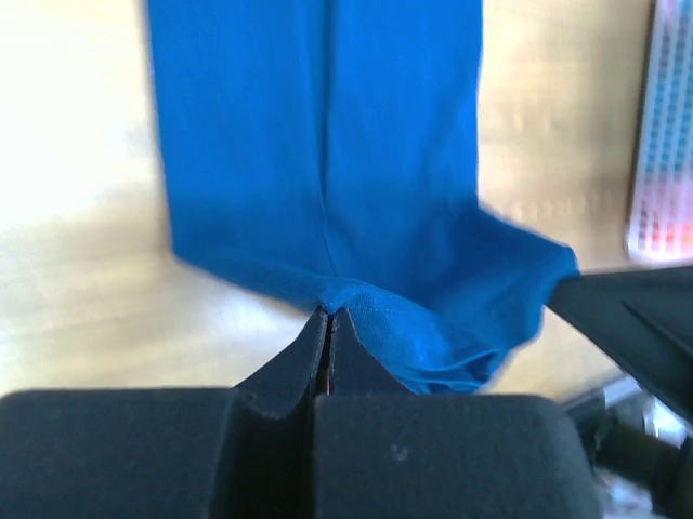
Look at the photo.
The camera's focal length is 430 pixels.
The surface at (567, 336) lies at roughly 15.8 inches from the camera.
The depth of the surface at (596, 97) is 14.6 inches.
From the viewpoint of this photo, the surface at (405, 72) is 10.5 inches away.
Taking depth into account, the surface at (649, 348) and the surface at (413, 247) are 5.6 inches apart.
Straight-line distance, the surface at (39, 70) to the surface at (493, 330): 9.2 inches.
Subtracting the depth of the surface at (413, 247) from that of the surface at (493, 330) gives -3.2 inches.
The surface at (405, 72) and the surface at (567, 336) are 11.4 inches apart.
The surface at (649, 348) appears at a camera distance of 7.2 inches.
